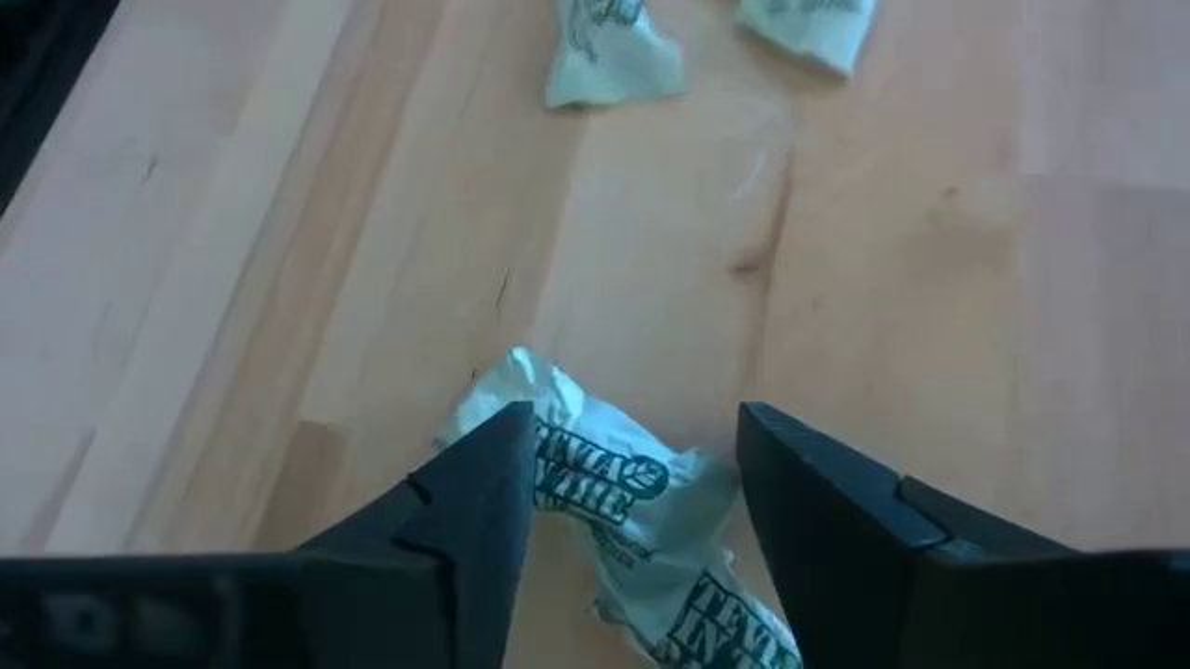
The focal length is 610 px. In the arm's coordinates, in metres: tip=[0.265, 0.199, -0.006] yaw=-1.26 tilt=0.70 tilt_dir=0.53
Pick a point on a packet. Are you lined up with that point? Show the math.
Packet: at (646, 495)
Where the gripper would land if lowered vertically: (652, 435)
Offset right in the image ≈ -0.001 m
Offset up in the image ≈ -0.011 m
Image right, in the arm's axes = (cos(yaw), sin(yaw)) = (cos(-1.26), sin(-1.26)) = (0.306, -0.952)
Image up, in the arm's axes = (-sin(yaw), cos(yaw)) = (0.952, 0.306)
Move = offset right · image right + offset up · image up = -0.001 · (0.306, -0.952) + (-0.011) · (0.952, 0.306) = (-0.011, -0.002) m
New position = tip + move = (0.265, 0.199) + (-0.011, -0.002) = (0.254, 0.197) m
Distance to move = √((-0.011)² + (-0.002)²) = 0.011 m
Lined up (within 0.02 m)? 0.011 < 0.02, so yes
